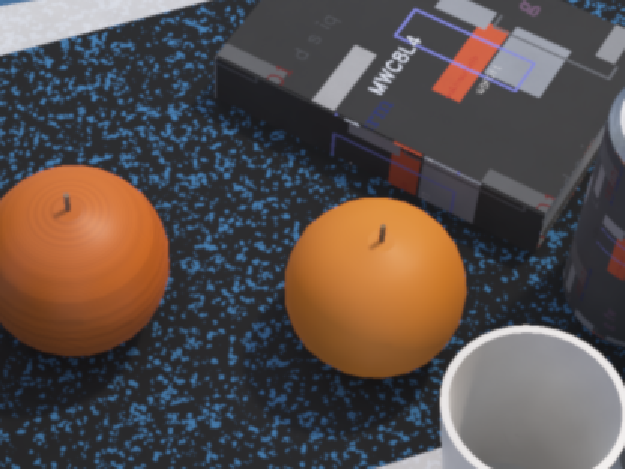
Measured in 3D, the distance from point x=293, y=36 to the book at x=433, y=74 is 2.7 inches.
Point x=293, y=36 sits 33.7 inches from the camera.
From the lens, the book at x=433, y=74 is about 33.3 inches away.
